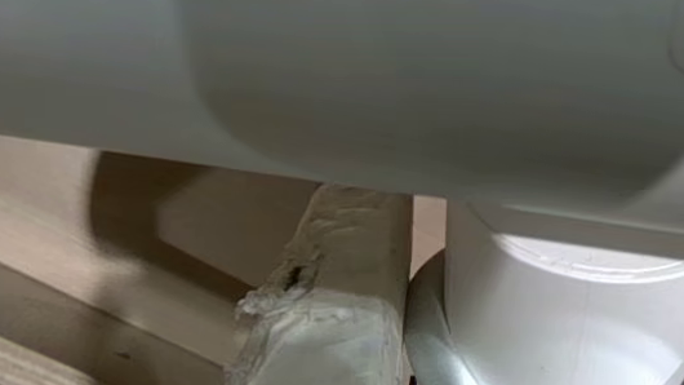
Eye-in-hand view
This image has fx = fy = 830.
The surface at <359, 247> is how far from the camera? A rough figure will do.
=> approximately 11 centimeters
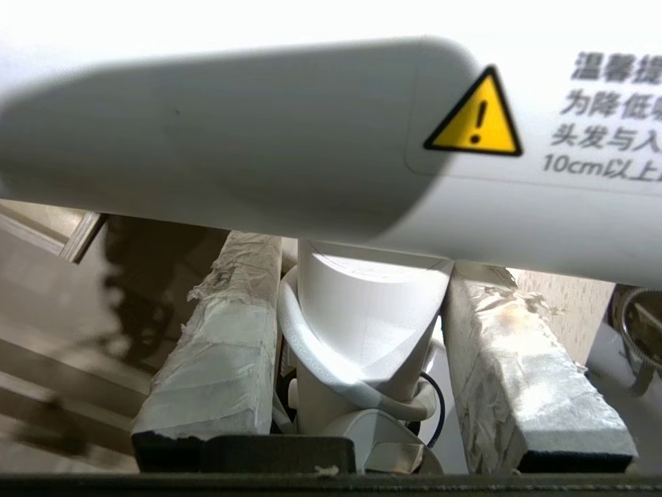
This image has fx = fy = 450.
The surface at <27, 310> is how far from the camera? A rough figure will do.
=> approximately 61 centimeters
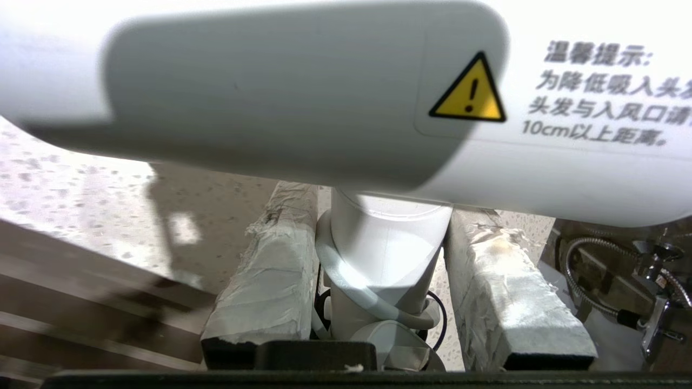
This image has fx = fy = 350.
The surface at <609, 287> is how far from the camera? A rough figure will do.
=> approximately 68 centimeters
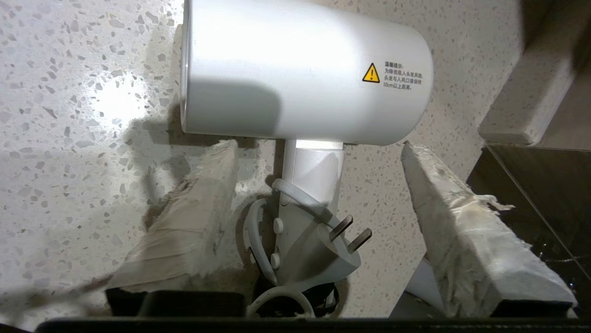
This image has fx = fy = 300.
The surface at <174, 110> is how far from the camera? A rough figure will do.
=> approximately 17 centimeters
